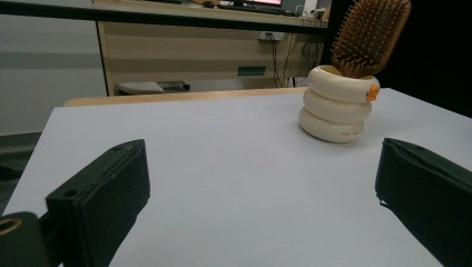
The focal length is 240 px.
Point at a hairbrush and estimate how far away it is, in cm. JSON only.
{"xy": [375, 18], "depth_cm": 34.5}
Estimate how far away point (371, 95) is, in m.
0.325
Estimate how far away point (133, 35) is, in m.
1.264
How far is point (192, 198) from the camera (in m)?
0.238
